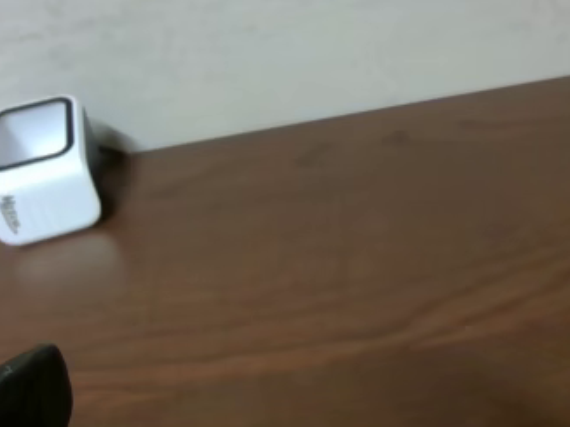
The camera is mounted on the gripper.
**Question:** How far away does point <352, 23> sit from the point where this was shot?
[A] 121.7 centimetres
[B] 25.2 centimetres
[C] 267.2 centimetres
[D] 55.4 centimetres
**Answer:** D

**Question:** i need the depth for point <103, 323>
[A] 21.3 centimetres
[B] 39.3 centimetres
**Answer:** B

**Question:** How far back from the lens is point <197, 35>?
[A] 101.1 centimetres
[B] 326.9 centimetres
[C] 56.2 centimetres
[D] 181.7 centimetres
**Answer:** C

